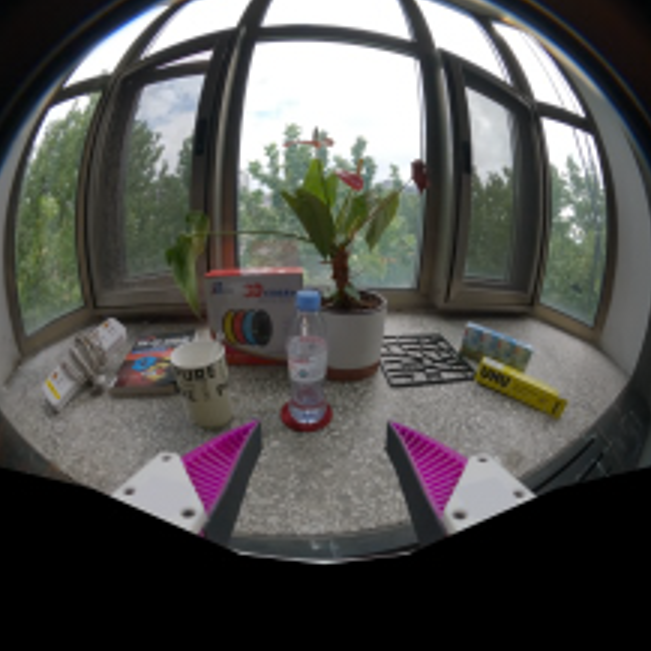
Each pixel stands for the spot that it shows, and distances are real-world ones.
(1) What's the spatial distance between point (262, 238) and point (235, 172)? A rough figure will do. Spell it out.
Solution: Twenty-four centimetres.
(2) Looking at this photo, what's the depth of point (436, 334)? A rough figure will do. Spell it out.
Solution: Seventy-six centimetres.
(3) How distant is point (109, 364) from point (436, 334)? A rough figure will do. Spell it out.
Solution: Ninety-two centimetres.
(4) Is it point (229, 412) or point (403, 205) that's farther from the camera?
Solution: Point (403, 205).
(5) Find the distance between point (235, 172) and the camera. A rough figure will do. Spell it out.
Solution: Sixty-nine centimetres.
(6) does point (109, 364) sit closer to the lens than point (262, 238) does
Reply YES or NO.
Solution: YES.
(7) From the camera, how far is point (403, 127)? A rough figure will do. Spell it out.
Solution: Sixty-eight centimetres.
